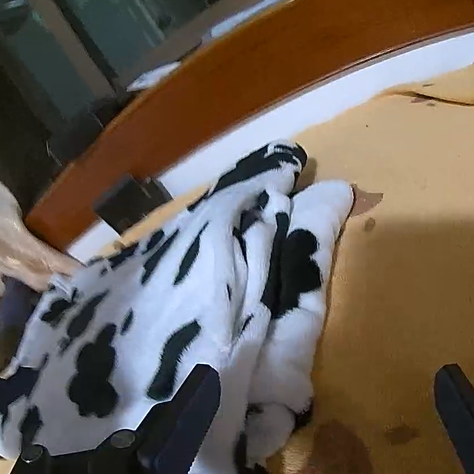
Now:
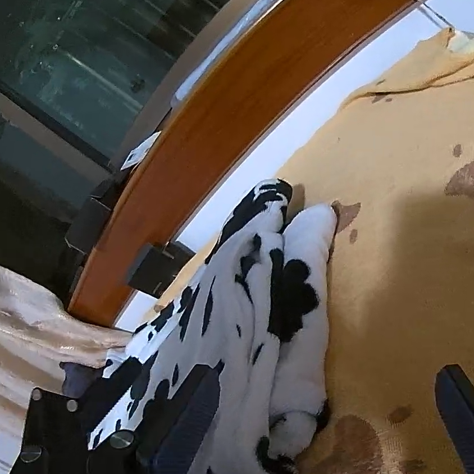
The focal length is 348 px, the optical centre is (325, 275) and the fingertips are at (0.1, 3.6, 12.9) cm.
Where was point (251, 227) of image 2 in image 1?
[260, 182]
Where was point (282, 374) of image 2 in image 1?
[267, 355]
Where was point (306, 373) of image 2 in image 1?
[294, 359]
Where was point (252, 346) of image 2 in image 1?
[240, 314]
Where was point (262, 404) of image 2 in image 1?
[241, 388]
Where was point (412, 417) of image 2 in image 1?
[414, 440]
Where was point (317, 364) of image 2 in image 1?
[307, 351]
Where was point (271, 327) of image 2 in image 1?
[264, 297]
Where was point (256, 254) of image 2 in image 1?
[259, 212]
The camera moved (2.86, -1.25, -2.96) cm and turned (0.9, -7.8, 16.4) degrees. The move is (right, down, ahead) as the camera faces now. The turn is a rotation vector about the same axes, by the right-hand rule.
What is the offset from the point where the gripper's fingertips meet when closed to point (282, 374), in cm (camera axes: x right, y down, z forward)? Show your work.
Match in image 1: (267, 355)
Lens distortion: small
Without the rotation = (267, 355) rotated by (-0.9, 7.8, -16.4) degrees = (340, 366)
Shift in x = 340 − 282 = 58 px
Pixels from centre = 340 − 325 = 15 px
Depth = (focal length × move right − pixels from centre × move ahead) / shift = (348 × 2.86 − 15 × (-2.96)) / 58 = (995.28 − (-44.4)) / 58 = 1039.68 / 58 = 17.9 cm
Right of the camera ≈ -2.3 cm
Down from the camera ≈ 5.3 cm
From the fingertips = (right, down, depth) − fingertips = (-2.3, 5.3, 17.9) − (0.1, 3.6, 12.9) = (-2.4, 1.7, 5.0) cm
Between the fingers? no
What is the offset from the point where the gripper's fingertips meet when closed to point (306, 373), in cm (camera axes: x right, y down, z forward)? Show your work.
Match in image 1: (294, 359)
Lens distortion: small
Without the rotation = (294, 359) rotated by (-0.9, 7.8, -16.4) degrees = (367, 364)
Shift in x = 367 − 306 = 61 px
Pixels from centre = 367 − 325 = 42 px
Depth = (focal length × move right − pixels from centre × move ahead) / shift = (348 × 2.86 − 42 × (-2.96)) / 61 = (995.28 − (-124.32)) / 61 = 1119.6 / 61 = 18.4 cm
Right of the camera ≈ -1.1 cm
Down from the camera ≈ 5.3 cm
From the fingertips = (right, down, depth) − fingertips = (-1.1, 5.3, 18.4) − (0.1, 3.6, 12.9) = (-1.2, 1.7, 5.5) cm
Between the fingers? no
